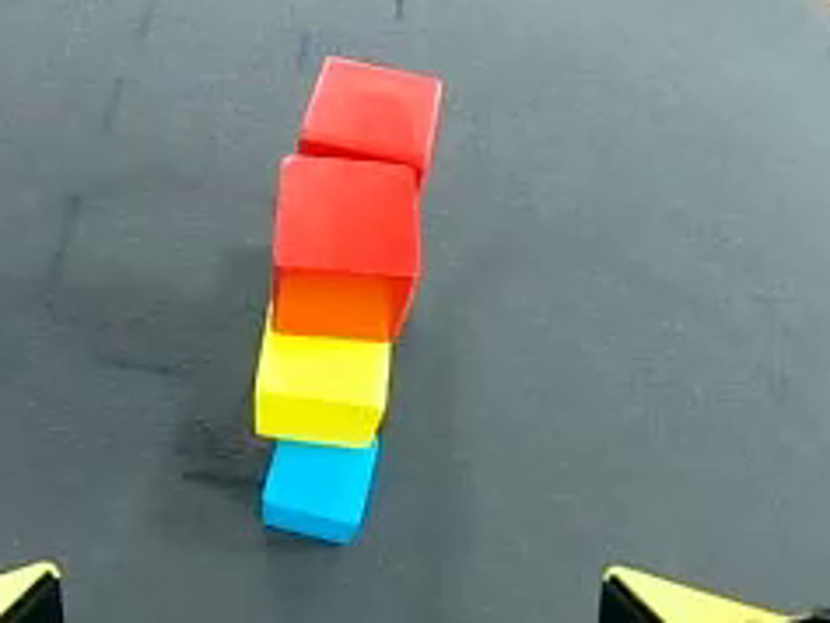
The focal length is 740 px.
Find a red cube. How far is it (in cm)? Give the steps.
Position in the image: (369, 110)
Edges: (312, 100), (434, 132)
Size in pixels = √((434 - 312)² + (132 - 100)²) = 126 px
True size ≈ 3.1 cm
Distance = focal length · true size / size in pixels = 740 · 3.1 / 126 = 18.2 cm
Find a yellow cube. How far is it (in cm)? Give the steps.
Position in the image: (320, 383)
Edges: (256, 377), (387, 400)
Size in pixels = √((387 - 256)² + (400 - 377)²) = 133 px
True size ≈ 3.1 cm
Distance = focal length · true size / size in pixels = 740 · 3.1 / 133 = 17.2 cm
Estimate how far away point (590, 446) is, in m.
0.268
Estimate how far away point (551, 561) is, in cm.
24.5
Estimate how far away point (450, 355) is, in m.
0.281
